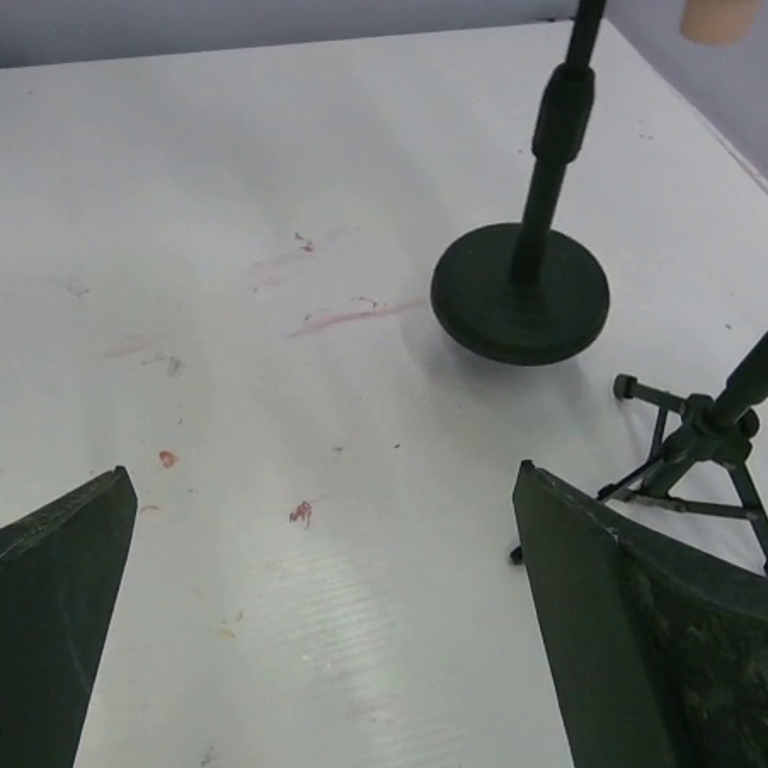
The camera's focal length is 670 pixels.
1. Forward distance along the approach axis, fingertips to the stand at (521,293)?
22.9 centimetres.
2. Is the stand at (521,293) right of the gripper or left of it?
Right.
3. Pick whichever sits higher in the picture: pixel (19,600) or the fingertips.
The fingertips.
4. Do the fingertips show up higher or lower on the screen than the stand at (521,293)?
Lower.
